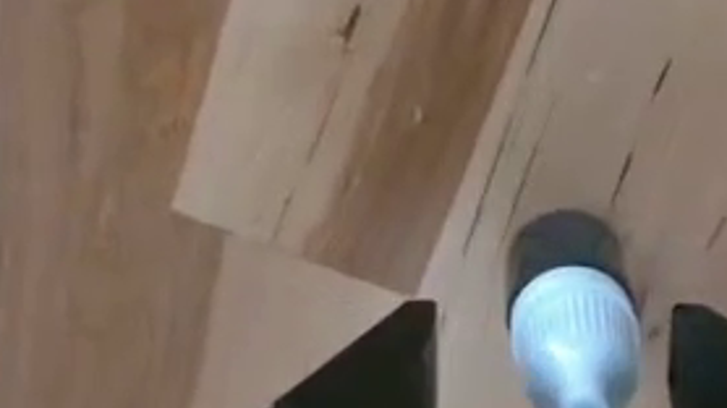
What's the depth of the spot at (218, 82) in this frame? -> 13.9cm.
how far is the spot at (61, 202) from the small white-capped bottle seen at (568, 325) in real life -> 9.0cm.
Given the small white-capped bottle seen at (568, 325) and the spot at (126, 202), return the one closer to the camera. -> The small white-capped bottle seen at (568, 325).
